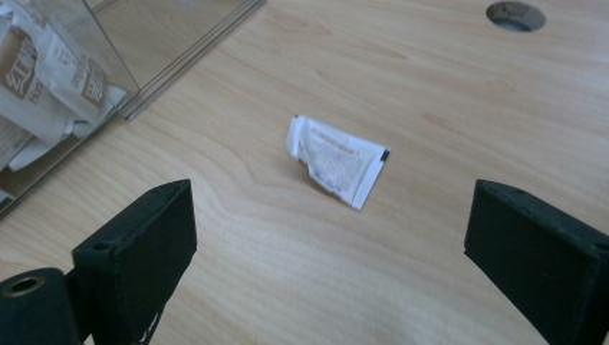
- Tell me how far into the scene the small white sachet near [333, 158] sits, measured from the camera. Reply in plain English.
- The distance between the lens and the small white sachet near [333, 158] is 199 millimetres.
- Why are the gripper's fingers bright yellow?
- They aren't yellow; they're black or very dark.
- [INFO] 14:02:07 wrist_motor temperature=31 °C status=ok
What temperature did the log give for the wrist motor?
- 31 °C
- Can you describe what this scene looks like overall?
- A small white packet with printing on it lies on a light wood-grain surface between two dark gripper fingers. In the upper left is a clear-sided container with more white packets with brown printing inside. A round hole in the surface is visible near the upper right.
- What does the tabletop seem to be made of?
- Wood or a wood-look laminate.
